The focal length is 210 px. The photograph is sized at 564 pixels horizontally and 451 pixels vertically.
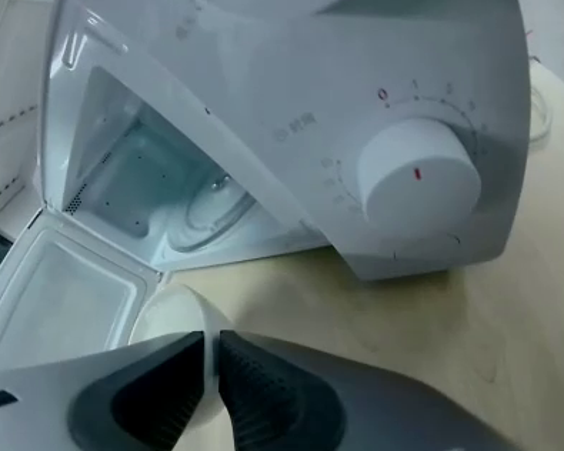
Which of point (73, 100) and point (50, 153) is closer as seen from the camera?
point (73, 100)

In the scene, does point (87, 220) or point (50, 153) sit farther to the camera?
point (87, 220)

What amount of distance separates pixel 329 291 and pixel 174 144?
1.376 ft

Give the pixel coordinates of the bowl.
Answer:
[177,313]

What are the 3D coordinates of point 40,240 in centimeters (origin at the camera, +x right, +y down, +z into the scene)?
(-32.9, 2.4, 17.8)

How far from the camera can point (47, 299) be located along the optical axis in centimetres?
17.3

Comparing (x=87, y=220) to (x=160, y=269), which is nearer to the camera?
(x=87, y=220)

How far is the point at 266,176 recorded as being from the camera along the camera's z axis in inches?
4.91

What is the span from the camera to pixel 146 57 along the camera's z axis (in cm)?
6.6

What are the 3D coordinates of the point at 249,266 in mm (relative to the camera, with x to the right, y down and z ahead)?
(-38, 50, 258)

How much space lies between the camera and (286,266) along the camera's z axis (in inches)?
8.93

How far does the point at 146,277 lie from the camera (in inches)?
12.48

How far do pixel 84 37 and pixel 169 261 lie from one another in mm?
302

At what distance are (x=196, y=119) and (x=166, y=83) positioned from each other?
0.023 metres

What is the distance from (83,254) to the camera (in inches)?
9.15

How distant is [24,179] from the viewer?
2143mm

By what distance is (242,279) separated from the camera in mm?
254

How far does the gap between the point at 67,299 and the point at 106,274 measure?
0.240 ft
